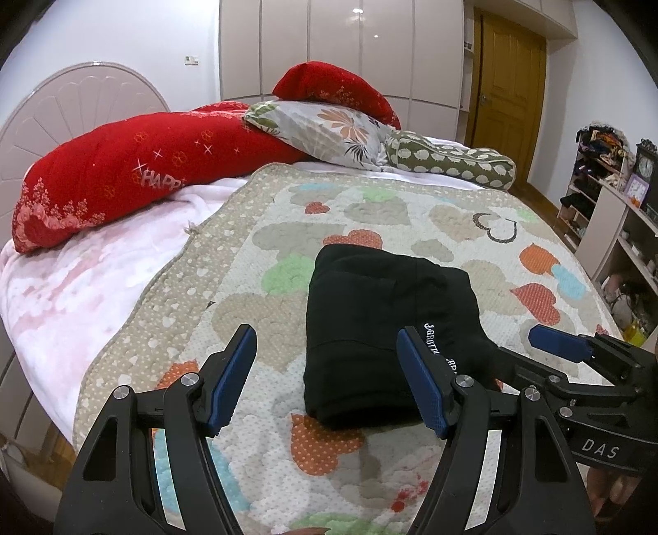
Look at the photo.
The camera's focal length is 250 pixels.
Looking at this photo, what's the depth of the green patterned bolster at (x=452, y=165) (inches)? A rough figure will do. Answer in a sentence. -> The green patterned bolster at (x=452, y=165) has a depth from the camera of 25in.
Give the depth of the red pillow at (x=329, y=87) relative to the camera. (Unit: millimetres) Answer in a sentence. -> Along the camera's viewing axis, the red pillow at (x=329, y=87) is 650mm out.
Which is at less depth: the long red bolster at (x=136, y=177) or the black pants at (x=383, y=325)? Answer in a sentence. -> Of the long red bolster at (x=136, y=177) and the black pants at (x=383, y=325), the camera is closer to the black pants.
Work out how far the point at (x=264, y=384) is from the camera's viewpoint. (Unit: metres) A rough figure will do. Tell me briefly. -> The point at (x=264, y=384) appears at a camera distance of 0.21m.
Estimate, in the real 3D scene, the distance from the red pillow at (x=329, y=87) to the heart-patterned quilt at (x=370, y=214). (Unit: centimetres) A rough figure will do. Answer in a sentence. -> The red pillow at (x=329, y=87) and the heart-patterned quilt at (x=370, y=214) sit about 51cm from each other.
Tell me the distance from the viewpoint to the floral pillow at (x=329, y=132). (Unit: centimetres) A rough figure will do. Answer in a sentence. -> The distance from the camera to the floral pillow at (x=329, y=132) is 62cm.
